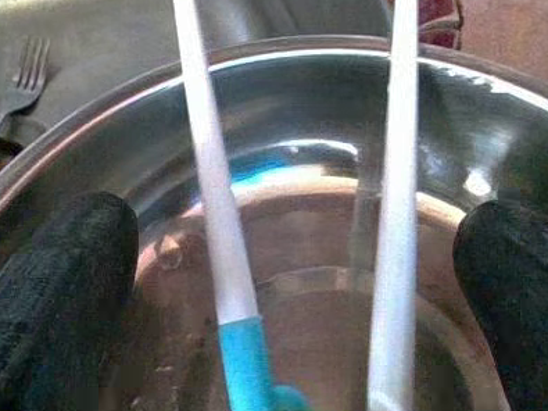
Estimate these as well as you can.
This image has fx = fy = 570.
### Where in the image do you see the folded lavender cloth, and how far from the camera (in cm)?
The camera can't see the folded lavender cloth from here.

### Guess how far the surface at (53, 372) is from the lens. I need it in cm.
It's roughly 6.6 cm from the lens.

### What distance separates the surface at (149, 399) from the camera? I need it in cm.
Close to 11.3 cm.

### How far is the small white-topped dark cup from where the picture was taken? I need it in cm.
This image doesn't seem to have a small white-topped dark cup in it.

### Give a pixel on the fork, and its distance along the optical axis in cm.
(21, 96), 36.4 cm

